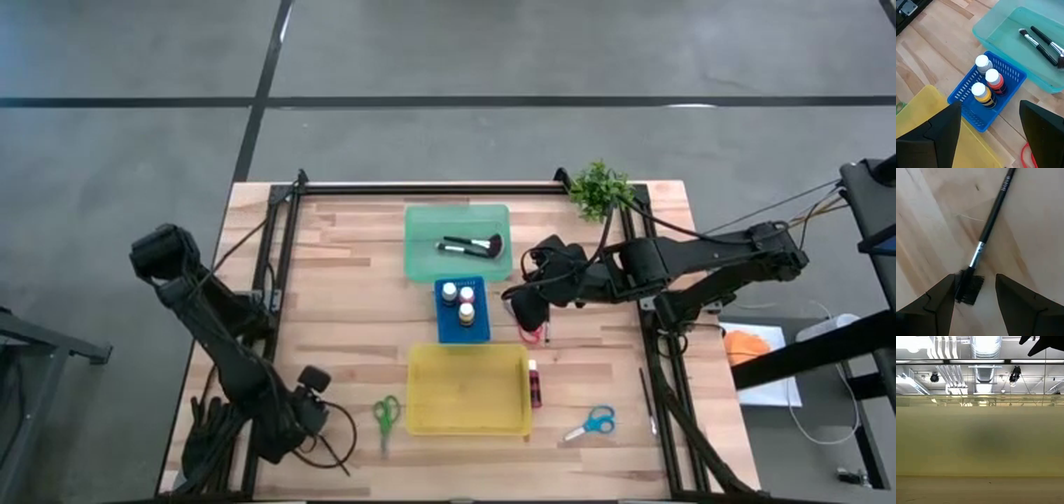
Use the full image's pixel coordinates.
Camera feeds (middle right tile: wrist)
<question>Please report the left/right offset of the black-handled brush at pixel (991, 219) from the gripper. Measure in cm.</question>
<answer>Right 1.3 cm</answer>
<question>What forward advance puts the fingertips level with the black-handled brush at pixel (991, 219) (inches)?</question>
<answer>Around 0.9 in</answer>
